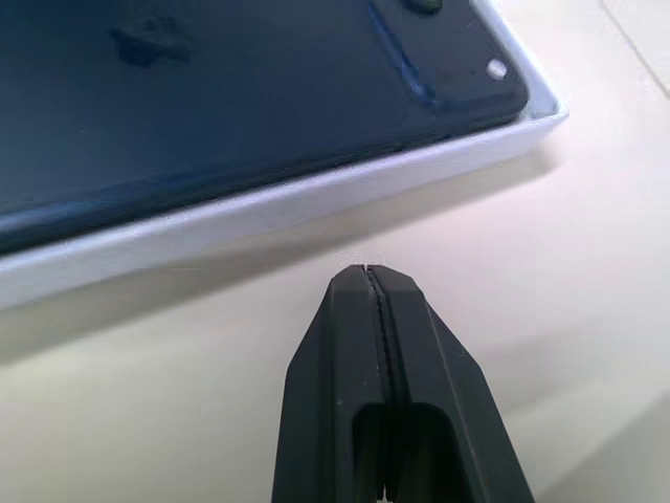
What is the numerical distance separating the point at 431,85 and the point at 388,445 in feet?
0.328

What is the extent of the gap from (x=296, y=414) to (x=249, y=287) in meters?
0.049

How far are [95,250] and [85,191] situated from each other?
0.040 feet

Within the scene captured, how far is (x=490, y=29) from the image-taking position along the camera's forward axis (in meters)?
0.142

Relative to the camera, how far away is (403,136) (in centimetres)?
11.4

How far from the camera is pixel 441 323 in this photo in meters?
0.074

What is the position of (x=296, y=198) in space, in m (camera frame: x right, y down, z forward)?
(-0.008, -0.013, 0.102)

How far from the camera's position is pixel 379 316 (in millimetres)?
73

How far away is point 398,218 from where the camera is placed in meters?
0.126

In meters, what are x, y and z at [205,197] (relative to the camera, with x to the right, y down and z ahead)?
(-0.028, -0.012, 0.093)

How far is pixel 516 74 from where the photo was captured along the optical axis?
136 millimetres

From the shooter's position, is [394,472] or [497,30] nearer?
[394,472]

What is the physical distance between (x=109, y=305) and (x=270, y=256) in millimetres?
40

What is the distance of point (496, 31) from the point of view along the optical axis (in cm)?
14.3

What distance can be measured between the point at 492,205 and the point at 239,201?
3.49 inches

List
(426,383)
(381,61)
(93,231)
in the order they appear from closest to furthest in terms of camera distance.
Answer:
1. (426,383)
2. (93,231)
3. (381,61)

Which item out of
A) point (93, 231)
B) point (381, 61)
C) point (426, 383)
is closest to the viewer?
point (426, 383)

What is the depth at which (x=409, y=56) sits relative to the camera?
0.404 ft

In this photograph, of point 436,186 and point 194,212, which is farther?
point 436,186

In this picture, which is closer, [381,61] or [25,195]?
[25,195]

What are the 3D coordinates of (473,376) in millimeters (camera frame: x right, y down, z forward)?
(23, 20, 66)

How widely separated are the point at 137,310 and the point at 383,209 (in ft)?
0.239

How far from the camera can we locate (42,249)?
3.15 inches
